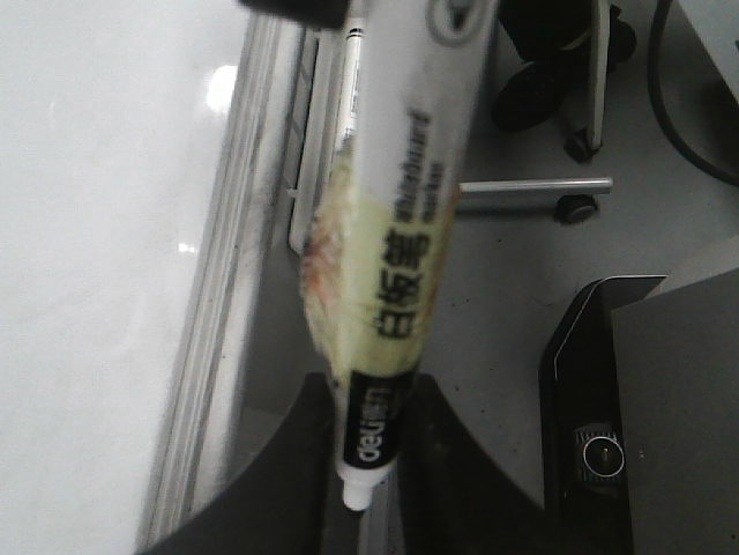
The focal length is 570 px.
Between pixel x=710, y=331 and pixel x=395, y=295, the nearer to the camera turns out to be pixel x=395, y=295.
Relative to the camera, pixel x=193, y=390 is deeper than pixel x=336, y=380 by 6 centimeters.
The camera is separated from pixel x=326, y=198 by 9 centimeters.
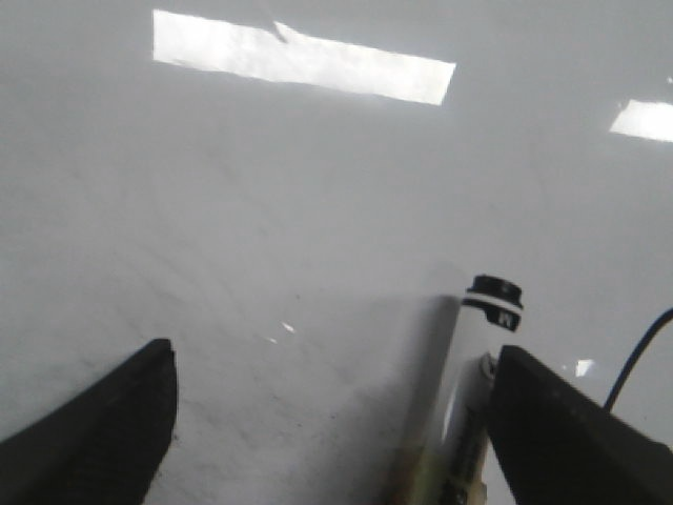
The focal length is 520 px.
Relative to the camera, pixel x=655, y=119 is deeper than pixel x=308, y=411 by 4 centimeters.
The camera is separated from pixel x=361, y=484 by 14 centimeters.
